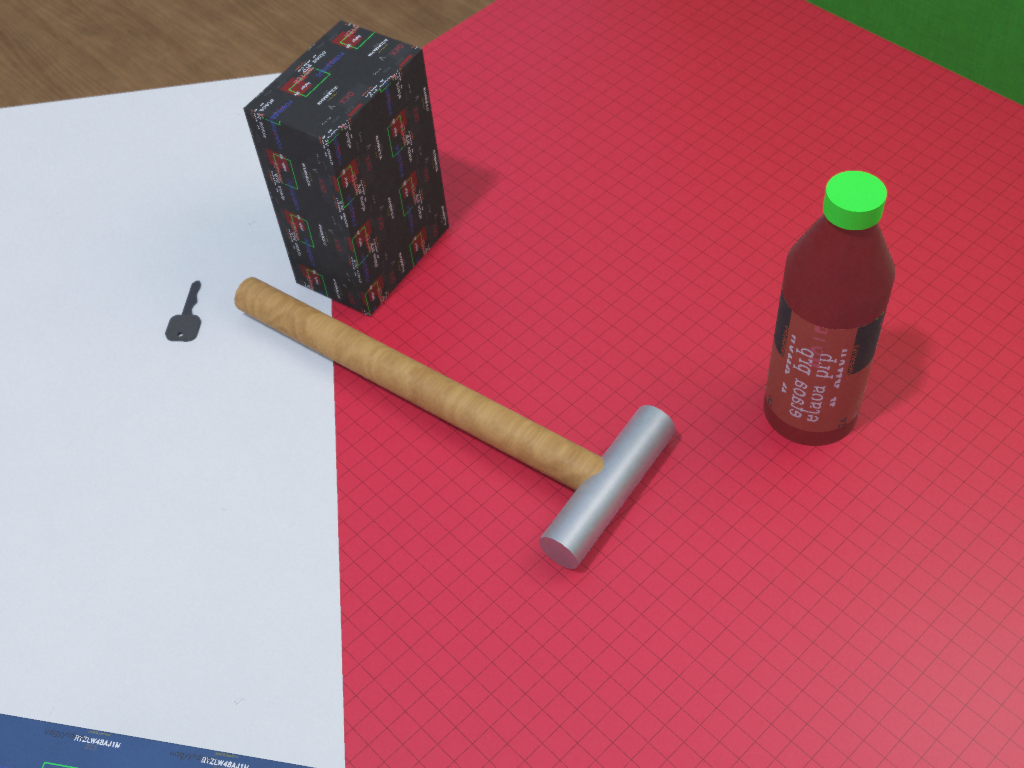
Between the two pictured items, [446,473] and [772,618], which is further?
[446,473]

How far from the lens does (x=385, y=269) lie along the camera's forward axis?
829mm

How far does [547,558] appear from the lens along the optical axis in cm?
71.3

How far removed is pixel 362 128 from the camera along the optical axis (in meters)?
0.738

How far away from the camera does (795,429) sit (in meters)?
0.741

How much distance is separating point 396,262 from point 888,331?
33.2 centimetres

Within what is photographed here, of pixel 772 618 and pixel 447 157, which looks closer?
pixel 772 618

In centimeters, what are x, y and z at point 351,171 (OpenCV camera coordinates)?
(-9.8, -13.0, 74.6)

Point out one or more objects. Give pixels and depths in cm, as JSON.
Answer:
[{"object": "key", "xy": [186, 319], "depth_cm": 84.2}, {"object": "hammer", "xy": [484, 419], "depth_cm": 74.7}]

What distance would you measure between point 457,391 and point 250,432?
0.138 meters

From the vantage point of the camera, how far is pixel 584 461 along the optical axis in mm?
721

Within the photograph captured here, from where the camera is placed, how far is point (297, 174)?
2.481 ft

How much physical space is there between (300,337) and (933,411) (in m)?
0.408

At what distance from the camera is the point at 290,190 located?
0.774 metres

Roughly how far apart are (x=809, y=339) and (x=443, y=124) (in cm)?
39.8

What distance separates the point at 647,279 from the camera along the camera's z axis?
842 millimetres

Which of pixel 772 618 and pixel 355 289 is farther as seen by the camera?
pixel 355 289

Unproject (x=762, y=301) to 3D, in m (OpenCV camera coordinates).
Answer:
(0.169, -0.056, 0.823)
